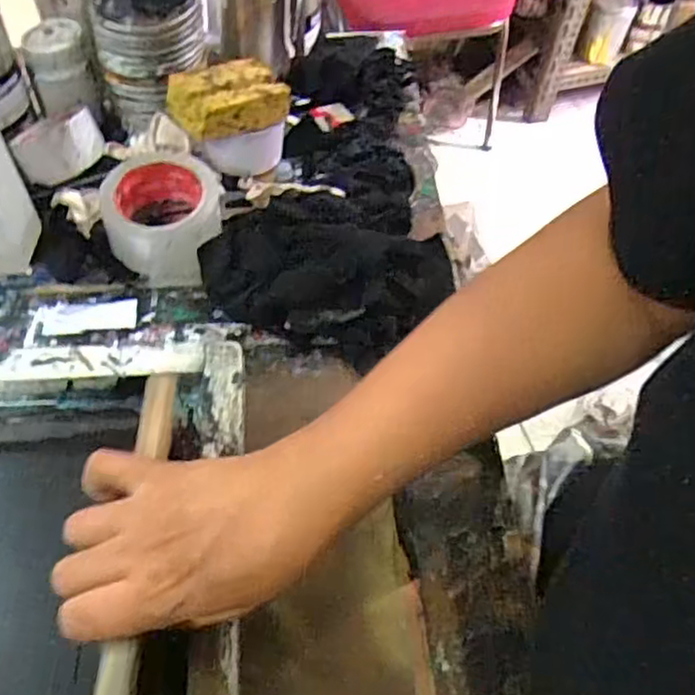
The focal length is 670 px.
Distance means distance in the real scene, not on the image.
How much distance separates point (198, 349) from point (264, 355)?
6.5 centimetres

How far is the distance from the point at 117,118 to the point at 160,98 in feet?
0.17

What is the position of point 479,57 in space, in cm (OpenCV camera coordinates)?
(36.2, -86.1, 204.2)

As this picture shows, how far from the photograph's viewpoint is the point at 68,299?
1.832 feet

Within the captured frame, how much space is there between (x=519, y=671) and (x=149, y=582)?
0.23m

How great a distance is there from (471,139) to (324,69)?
1.47 meters

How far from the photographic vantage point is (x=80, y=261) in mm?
567

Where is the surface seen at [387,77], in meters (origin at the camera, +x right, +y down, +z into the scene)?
(0.036, -0.295, 0.737)

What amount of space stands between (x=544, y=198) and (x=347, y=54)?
1548mm

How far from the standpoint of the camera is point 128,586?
12.31 inches

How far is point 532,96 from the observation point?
211.2cm

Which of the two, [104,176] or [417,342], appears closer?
[417,342]

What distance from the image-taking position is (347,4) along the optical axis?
5.547ft

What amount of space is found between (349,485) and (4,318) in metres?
0.38

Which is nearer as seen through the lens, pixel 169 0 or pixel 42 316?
pixel 42 316

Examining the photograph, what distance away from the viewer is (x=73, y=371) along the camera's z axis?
483 millimetres

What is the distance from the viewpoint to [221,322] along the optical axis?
0.56 metres

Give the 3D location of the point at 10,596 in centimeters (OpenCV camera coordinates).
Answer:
(-22.4, 16.3, 41.3)

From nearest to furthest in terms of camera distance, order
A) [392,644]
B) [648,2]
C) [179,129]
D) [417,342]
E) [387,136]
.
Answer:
[417,342], [392,644], [179,129], [387,136], [648,2]

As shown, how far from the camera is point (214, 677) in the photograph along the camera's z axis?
37.2 centimetres

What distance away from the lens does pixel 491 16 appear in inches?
65.04

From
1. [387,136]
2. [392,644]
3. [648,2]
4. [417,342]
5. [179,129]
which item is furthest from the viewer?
[648,2]

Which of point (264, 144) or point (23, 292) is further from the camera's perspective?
point (264, 144)
